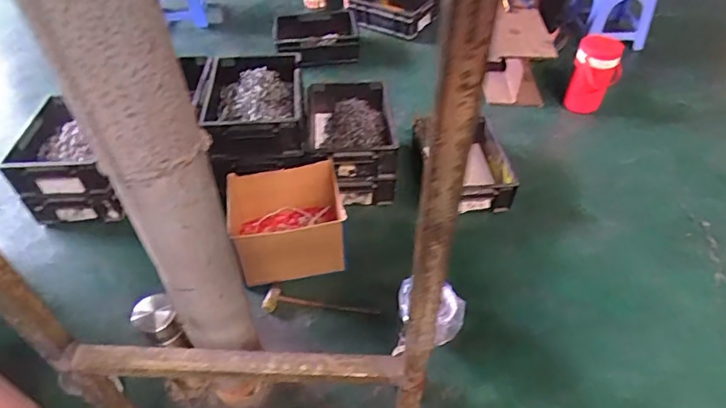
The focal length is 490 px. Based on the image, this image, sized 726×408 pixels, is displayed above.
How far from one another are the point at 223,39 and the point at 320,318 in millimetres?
1590

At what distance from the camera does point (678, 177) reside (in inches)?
61.75

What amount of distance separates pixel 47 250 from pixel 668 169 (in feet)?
6.151

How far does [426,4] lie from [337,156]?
111.8 cm

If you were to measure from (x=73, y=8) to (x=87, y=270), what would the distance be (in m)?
1.028

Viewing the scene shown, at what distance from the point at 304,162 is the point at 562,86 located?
4.045 ft

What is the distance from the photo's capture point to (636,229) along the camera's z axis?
4.616 ft

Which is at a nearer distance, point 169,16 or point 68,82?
point 68,82

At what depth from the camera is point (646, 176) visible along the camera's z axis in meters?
1.577

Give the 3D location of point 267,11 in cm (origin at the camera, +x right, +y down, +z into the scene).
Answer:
(-45.3, -91.0, 229.9)

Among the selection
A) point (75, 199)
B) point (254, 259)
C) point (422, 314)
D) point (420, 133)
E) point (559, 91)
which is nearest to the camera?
point (422, 314)

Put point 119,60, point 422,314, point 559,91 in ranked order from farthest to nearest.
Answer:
point 559,91
point 422,314
point 119,60

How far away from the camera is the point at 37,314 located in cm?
57.3

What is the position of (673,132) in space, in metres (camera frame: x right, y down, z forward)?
(1.119, -0.258, 1.751)

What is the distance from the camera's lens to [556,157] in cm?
163.8

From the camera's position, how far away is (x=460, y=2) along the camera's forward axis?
27.8cm

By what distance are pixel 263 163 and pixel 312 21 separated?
1.067 m

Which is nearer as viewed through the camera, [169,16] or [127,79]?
[127,79]

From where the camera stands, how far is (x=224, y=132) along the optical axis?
1197 millimetres

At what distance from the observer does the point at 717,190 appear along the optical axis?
4.964 feet

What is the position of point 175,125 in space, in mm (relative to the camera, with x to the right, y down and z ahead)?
(-196, -82, 506)

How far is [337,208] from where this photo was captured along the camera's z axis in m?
1.385

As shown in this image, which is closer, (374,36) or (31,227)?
(31,227)
